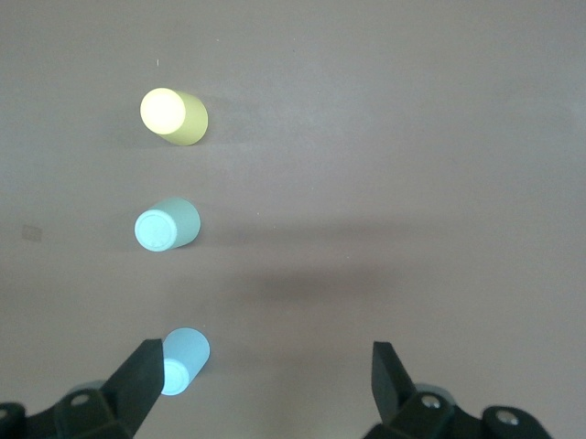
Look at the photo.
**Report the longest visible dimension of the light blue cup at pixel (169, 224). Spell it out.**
Nine centimetres.

